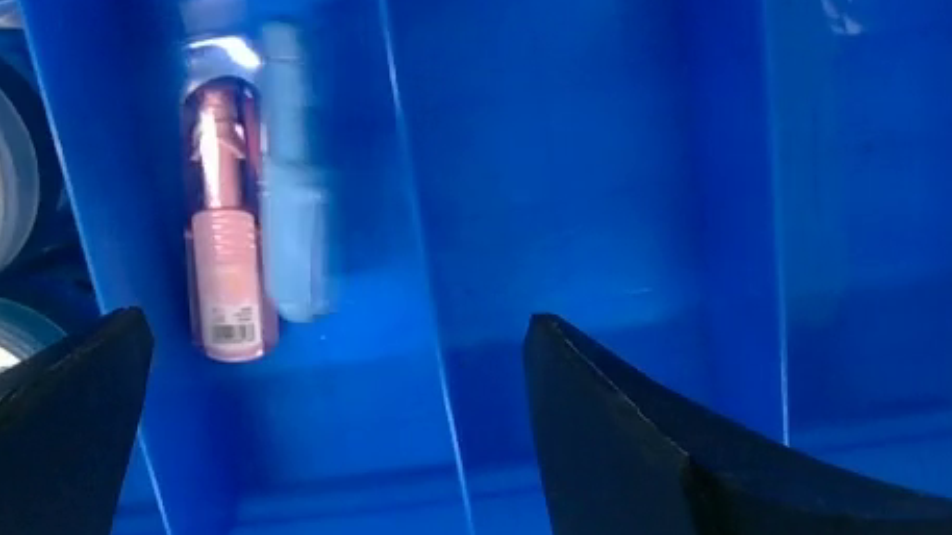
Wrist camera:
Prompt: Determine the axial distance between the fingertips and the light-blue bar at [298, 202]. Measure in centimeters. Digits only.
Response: 7.8

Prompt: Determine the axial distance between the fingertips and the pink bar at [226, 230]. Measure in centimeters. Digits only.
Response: 7.3

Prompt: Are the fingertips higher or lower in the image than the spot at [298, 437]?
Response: higher

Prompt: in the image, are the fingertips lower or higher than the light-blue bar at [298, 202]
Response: lower

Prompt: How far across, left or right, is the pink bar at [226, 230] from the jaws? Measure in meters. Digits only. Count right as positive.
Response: -0.035

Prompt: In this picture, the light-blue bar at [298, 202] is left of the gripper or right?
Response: left

